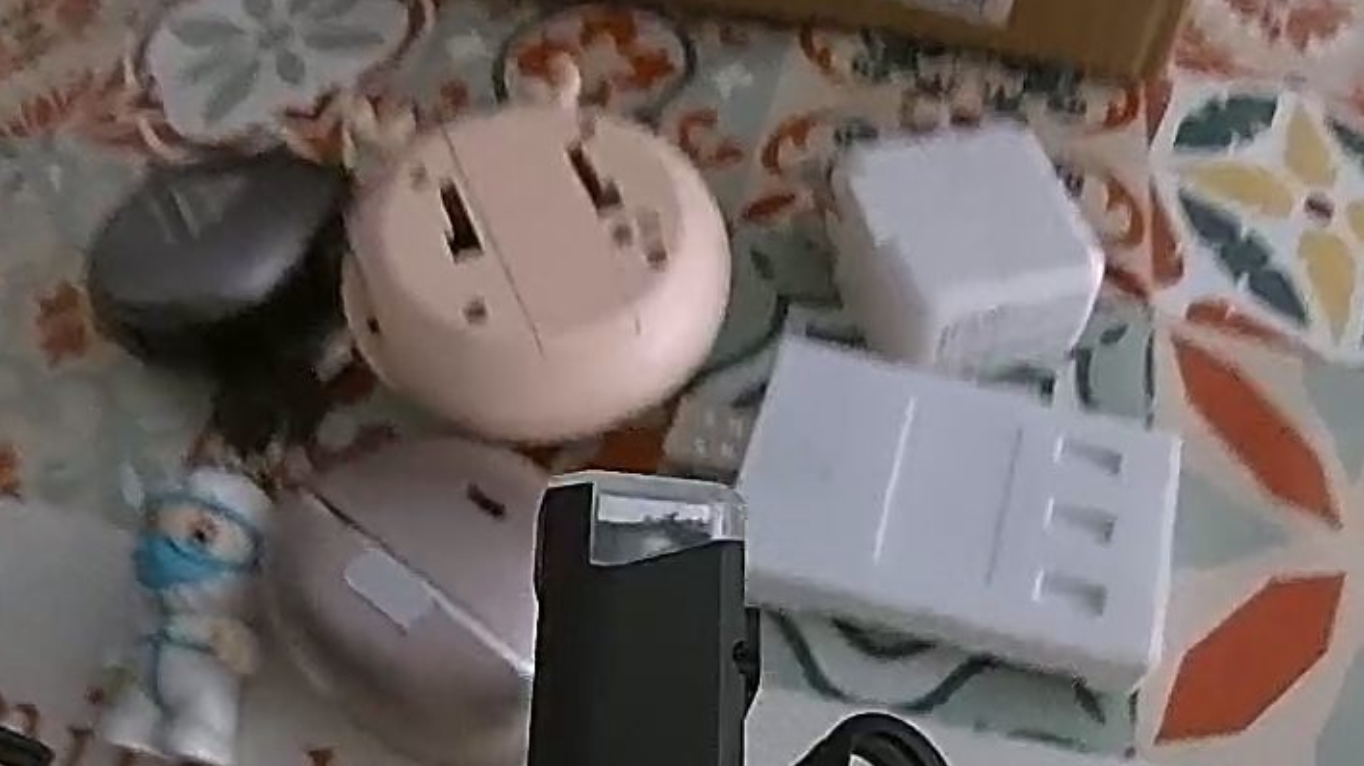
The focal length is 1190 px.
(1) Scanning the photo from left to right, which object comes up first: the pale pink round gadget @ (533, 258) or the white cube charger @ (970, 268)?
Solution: The pale pink round gadget.
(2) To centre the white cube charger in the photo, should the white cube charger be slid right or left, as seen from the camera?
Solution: Left.
